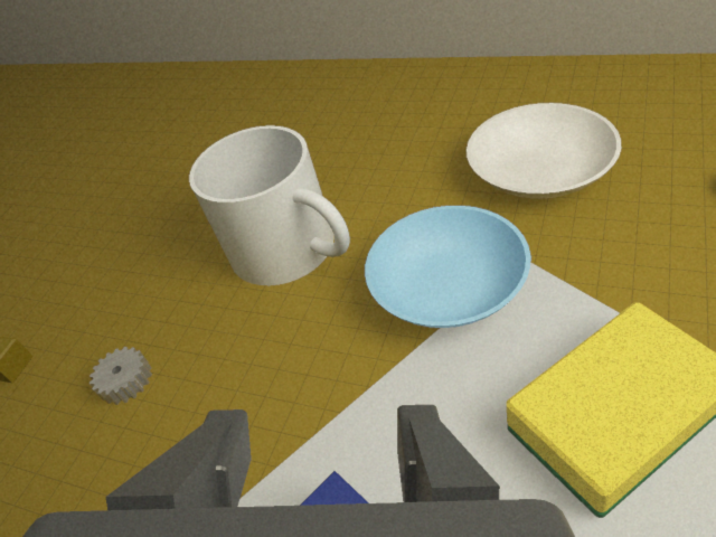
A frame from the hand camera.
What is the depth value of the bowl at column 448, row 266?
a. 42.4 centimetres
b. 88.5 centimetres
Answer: a
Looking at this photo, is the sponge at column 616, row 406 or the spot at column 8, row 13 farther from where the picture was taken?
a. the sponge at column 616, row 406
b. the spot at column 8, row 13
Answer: b
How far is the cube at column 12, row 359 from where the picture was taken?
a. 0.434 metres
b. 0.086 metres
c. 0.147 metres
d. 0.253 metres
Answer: a
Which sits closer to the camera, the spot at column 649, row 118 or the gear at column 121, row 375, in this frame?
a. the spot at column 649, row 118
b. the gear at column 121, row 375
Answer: b
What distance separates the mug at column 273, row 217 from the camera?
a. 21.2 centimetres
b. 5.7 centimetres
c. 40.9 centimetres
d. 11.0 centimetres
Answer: c
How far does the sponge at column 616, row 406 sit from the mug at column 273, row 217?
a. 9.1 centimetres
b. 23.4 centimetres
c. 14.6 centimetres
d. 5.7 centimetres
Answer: b
